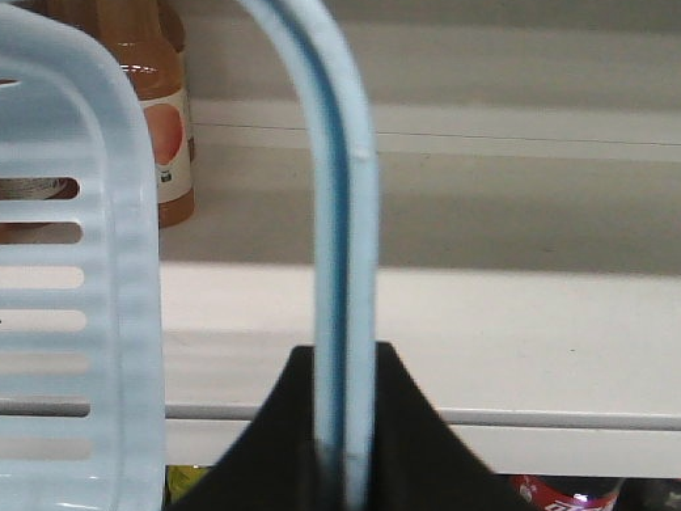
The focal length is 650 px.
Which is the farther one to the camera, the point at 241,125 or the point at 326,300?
the point at 241,125

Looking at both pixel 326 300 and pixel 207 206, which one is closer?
pixel 326 300

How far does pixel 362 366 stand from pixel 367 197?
0.079 ft

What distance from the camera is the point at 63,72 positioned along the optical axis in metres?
0.213

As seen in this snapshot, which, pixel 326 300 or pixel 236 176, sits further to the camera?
pixel 236 176

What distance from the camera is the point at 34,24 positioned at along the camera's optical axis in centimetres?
17.9

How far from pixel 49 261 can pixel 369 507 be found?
20.1 cm

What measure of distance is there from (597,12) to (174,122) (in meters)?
0.387

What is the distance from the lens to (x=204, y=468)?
400 mm

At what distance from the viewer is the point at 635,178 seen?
62.7 cm

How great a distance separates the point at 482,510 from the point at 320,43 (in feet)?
0.203

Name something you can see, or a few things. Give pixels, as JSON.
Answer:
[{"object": "basket", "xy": [37, 319]}]

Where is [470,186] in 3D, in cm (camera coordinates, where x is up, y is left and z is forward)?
(6.4, -12.2, 60.6)

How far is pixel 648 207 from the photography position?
58.5cm

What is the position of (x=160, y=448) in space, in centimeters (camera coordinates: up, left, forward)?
(-7.6, 7.1, 26.0)

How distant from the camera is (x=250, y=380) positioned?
388mm

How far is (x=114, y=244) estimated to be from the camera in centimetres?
25.9

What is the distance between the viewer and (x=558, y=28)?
23.13 inches
